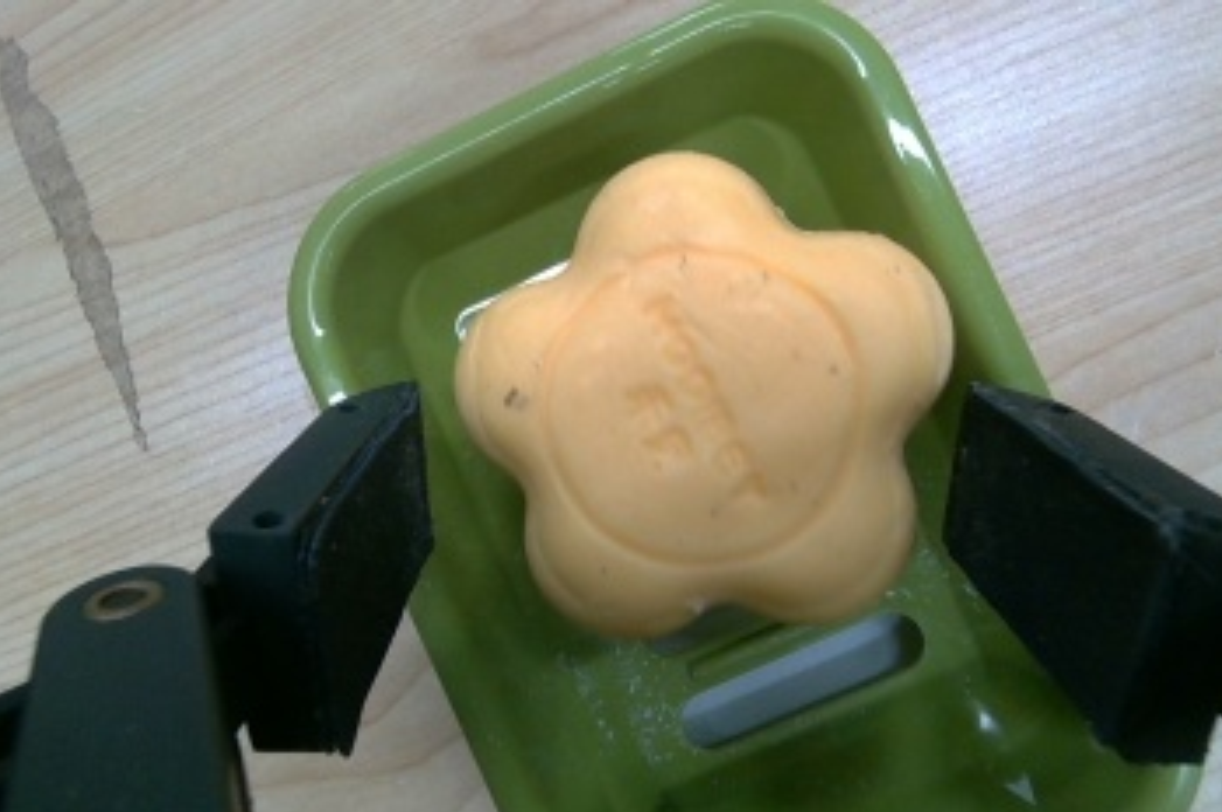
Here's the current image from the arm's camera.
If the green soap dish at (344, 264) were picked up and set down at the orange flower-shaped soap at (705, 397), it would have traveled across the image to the right.
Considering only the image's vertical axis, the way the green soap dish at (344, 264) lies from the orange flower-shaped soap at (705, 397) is up.
